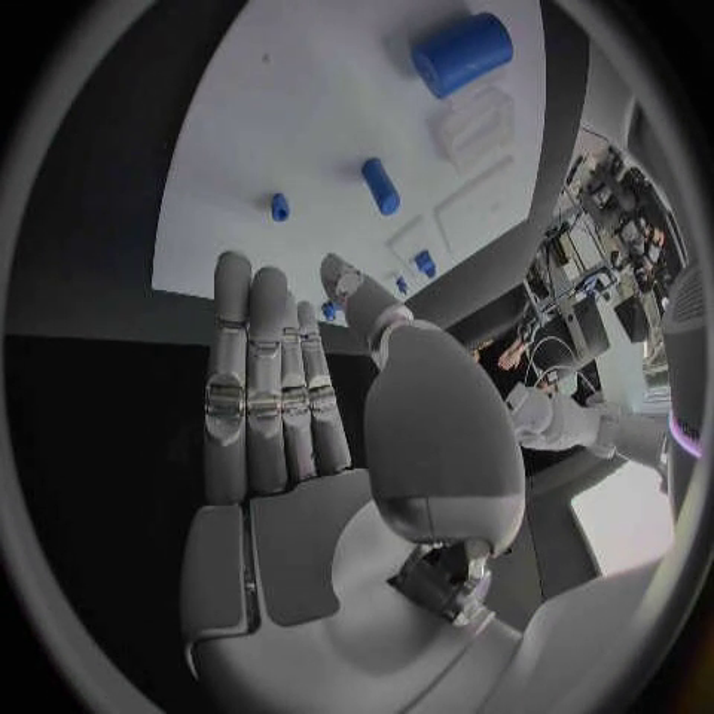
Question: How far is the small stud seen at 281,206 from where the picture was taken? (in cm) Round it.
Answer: Roughly 13 cm.

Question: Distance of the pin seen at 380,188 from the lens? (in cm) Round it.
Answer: Maybe 12 cm.

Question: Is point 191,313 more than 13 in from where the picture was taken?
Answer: No.

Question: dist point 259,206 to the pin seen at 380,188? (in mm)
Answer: Roughly 95 mm.

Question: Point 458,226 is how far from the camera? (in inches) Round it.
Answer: Roughly 9 in from the viewpoint.

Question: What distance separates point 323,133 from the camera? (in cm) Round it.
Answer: It's about 10 cm away.

